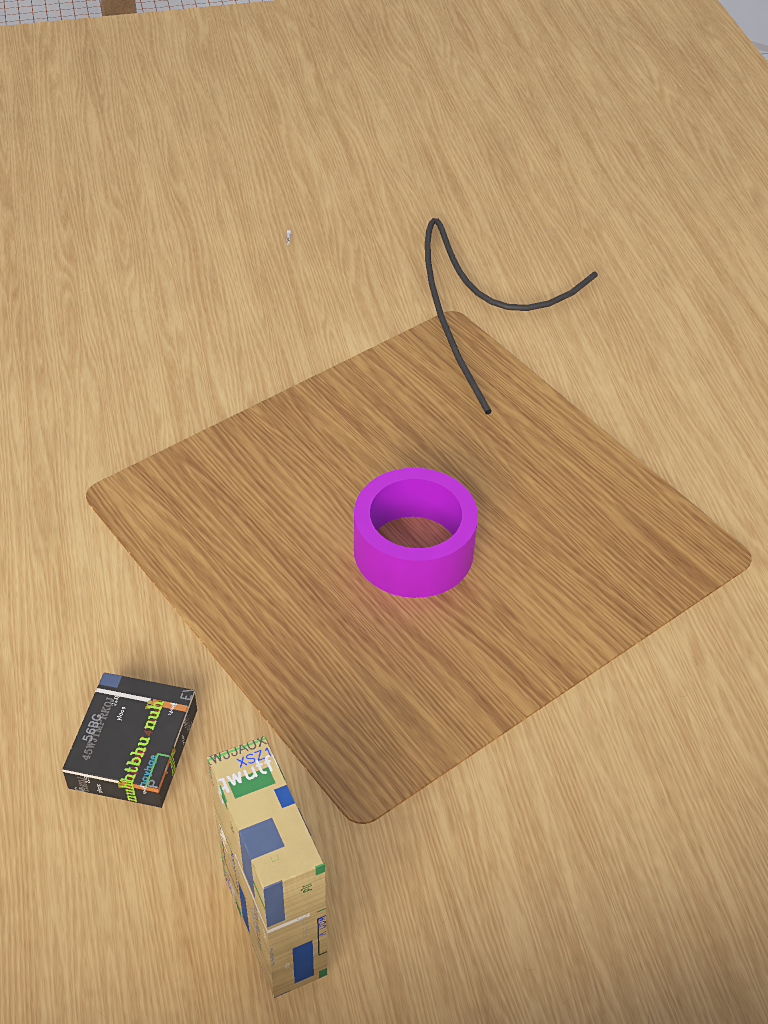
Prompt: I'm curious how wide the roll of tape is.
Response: 9.8 cm

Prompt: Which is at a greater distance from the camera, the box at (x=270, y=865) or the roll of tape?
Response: the roll of tape

